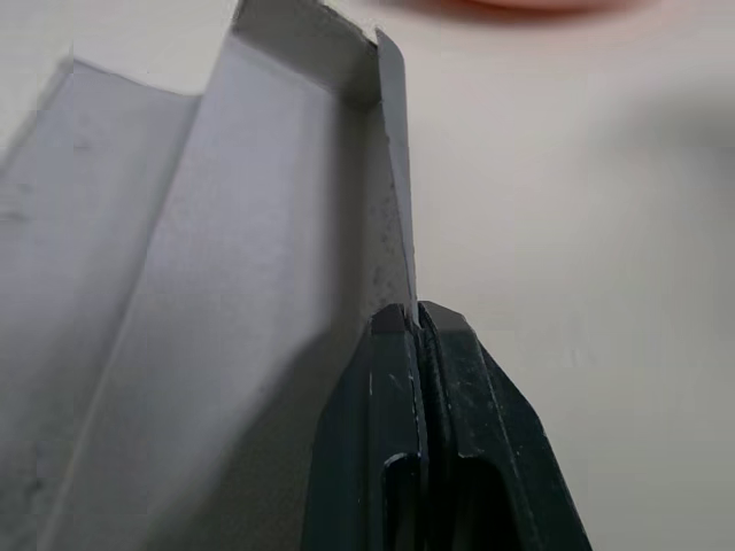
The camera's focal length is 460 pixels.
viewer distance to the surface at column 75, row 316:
9 centimetres
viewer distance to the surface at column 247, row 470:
8 centimetres
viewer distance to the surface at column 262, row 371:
9 centimetres
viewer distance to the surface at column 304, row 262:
11 centimetres
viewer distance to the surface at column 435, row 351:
7 centimetres
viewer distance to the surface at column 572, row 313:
12 centimetres
